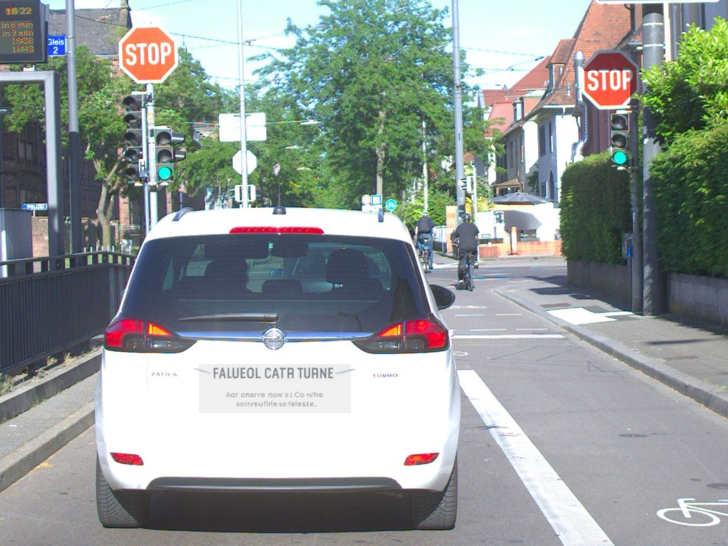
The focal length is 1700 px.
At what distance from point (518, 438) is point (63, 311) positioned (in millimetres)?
4657

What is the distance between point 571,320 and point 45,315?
13035 mm

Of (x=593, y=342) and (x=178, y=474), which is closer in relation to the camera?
(x=178, y=474)

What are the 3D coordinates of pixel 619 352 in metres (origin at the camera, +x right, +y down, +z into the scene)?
(3.05, 0.94, 20.31)

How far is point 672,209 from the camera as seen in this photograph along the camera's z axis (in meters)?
24.4

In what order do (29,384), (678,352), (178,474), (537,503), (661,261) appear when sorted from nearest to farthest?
(178,474) < (537,503) < (29,384) < (678,352) < (661,261)

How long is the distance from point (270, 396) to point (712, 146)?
14617mm

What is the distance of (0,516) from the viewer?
900 cm

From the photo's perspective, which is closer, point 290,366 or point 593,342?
point 290,366

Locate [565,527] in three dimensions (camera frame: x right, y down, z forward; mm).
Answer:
(1057, 1326, 8925)

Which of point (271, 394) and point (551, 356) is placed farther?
point (551, 356)

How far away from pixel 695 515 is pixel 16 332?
5919mm

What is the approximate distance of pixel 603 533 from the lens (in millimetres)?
8724

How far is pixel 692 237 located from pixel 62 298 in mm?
11084

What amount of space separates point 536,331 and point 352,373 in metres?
16.5

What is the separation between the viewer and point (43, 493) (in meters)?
9.79

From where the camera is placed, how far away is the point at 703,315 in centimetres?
2354

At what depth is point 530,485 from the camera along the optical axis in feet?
33.5

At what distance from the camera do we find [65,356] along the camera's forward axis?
15.3 m

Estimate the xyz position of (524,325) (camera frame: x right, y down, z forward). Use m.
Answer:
(2.38, 0.77, 25.28)

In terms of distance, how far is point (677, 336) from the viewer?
20571mm

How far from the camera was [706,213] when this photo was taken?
21.9 m

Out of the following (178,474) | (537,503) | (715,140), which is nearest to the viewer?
(178,474)
